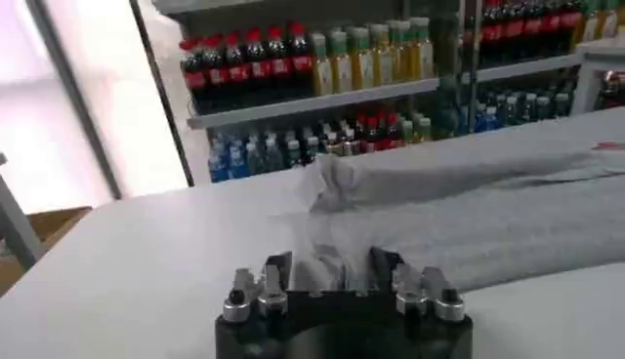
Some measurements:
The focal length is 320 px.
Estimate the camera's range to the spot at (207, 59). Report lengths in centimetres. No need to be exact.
Approx. 99 centimeters
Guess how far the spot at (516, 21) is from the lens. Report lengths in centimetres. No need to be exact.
Approx. 101 centimeters
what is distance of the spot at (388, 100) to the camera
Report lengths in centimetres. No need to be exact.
Approx. 120 centimeters
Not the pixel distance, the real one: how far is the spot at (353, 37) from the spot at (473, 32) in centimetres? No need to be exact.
Approx. 36 centimeters
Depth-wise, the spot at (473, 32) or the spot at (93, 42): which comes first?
The spot at (473, 32)
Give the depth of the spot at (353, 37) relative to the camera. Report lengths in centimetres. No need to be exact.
Approx. 105 centimeters
